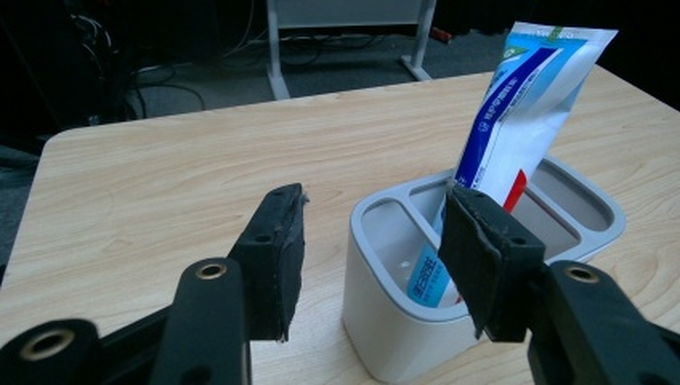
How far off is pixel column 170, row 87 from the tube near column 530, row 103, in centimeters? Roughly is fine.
170cm
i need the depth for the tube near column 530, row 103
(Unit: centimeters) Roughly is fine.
17cm
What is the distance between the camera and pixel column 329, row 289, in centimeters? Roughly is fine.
27cm
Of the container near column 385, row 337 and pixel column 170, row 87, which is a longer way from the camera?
Pixel column 170, row 87
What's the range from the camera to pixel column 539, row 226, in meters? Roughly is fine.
0.20m
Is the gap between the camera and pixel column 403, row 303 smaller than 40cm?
Yes
